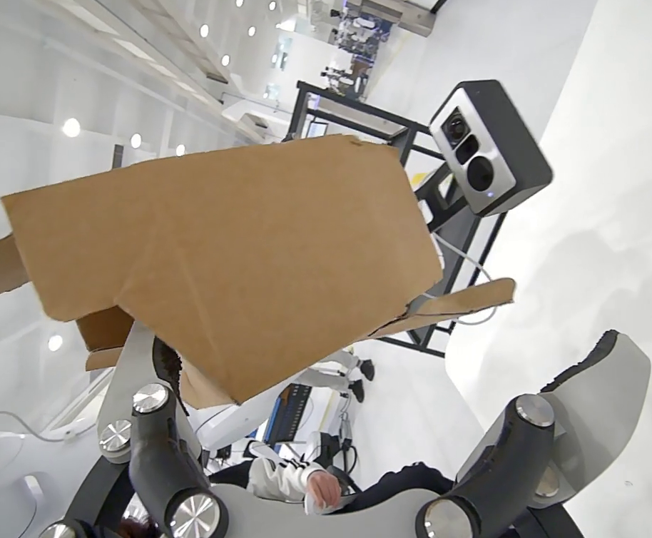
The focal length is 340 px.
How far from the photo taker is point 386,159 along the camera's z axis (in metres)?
0.160

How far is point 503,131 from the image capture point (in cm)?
17.1

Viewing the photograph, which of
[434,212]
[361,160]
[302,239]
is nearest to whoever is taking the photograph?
[302,239]

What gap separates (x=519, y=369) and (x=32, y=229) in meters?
0.422

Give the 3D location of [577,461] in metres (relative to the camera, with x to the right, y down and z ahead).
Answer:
(0.058, 0.045, 0.072)

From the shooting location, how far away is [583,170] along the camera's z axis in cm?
36.6

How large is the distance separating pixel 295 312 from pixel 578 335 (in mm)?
323

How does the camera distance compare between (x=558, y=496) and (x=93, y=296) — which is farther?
(x=93, y=296)

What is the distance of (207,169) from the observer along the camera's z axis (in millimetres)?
119

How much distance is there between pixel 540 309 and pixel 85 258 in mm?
411

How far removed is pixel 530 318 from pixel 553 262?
0.068 m

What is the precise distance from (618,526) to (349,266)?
0.296 m

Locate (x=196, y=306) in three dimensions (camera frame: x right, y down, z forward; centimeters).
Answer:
(-4.0, 1.2, 10.3)

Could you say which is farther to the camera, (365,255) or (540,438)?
(365,255)

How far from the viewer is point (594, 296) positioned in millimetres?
306

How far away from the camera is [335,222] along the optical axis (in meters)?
0.132

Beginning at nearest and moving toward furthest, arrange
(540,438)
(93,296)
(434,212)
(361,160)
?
(540,438), (93,296), (361,160), (434,212)

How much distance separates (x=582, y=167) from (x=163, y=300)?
0.444 metres

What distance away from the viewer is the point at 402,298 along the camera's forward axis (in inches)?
5.32

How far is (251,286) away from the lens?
0.366ft

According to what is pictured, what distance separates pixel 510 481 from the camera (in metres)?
0.059

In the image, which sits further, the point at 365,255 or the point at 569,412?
the point at 365,255

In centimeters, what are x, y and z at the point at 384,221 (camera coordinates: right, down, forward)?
(2.2, -1.9, 14.4)
